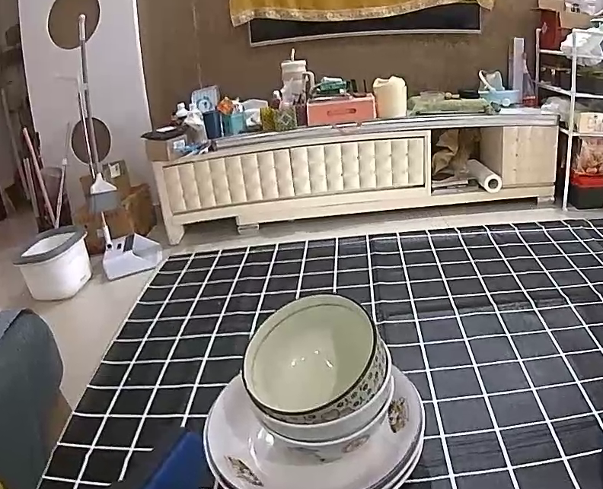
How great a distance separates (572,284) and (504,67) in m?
1.822

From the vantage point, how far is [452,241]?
738 mm

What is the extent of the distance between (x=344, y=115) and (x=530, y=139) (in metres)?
0.824

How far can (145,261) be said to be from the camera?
1844 millimetres

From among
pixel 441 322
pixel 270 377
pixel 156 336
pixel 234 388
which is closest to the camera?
pixel 270 377

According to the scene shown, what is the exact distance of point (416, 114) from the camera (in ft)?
6.099

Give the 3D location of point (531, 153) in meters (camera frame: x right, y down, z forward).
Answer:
(0.998, -0.429, 1.867)

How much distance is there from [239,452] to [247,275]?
37.8cm

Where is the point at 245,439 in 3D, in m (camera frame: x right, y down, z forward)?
(-0.054, 0.166, 0.380)

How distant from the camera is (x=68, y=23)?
197.3 cm

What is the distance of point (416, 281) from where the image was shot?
0.635 metres

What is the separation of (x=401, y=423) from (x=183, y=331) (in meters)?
0.348

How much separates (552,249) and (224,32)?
187.3 centimetres

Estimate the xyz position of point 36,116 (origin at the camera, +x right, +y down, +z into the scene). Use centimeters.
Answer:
(-144.6, -70.0, 215.1)

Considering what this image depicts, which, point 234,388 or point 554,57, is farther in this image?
point 554,57

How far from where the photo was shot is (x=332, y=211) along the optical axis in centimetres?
198.9

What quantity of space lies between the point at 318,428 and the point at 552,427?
0.230 metres

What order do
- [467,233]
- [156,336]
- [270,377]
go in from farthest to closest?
[467,233] → [156,336] → [270,377]

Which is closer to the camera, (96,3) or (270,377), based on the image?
(270,377)

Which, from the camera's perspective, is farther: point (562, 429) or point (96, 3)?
point (96, 3)

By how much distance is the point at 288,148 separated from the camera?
1.881 meters

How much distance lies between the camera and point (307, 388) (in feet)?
1.102

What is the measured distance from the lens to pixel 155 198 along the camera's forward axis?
234.1 cm
